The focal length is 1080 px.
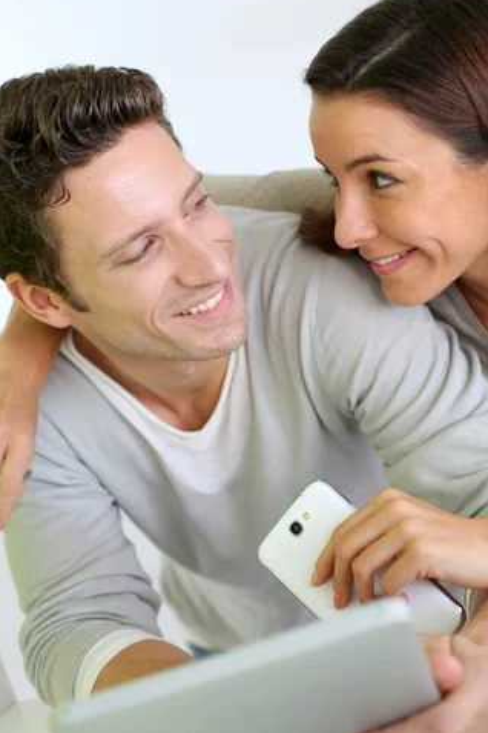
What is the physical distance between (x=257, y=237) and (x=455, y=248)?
0.87 ft

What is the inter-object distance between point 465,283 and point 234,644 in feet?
2.21

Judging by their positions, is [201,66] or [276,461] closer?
[276,461]

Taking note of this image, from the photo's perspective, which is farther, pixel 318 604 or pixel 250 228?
pixel 250 228

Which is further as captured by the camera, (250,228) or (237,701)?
(250,228)

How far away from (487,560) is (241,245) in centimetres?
57

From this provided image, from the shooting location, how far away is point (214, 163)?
10.1ft

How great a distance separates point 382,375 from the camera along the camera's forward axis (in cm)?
119

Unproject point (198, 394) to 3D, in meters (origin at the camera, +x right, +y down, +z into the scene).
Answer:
(-0.06, 0.04, 1.38)

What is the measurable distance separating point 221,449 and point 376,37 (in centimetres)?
53

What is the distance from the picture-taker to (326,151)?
48.7 inches

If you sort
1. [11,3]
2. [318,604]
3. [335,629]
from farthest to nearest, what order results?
[11,3] > [318,604] > [335,629]

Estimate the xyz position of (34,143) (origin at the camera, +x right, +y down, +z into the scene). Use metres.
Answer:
(-0.23, -0.25, 1.18)

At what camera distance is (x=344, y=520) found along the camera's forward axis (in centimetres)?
103

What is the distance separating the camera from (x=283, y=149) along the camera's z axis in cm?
304

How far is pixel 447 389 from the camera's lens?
3.82 feet

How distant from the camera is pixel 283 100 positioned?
9.70 ft

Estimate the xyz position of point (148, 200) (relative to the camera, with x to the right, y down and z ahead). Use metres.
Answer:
(-0.11, -0.18, 1.19)

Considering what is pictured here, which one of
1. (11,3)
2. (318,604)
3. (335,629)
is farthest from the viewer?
(11,3)

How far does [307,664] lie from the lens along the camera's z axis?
25.4 inches

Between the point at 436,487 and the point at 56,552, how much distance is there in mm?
467

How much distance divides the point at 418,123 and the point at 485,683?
629 millimetres

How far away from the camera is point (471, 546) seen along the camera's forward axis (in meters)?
0.96
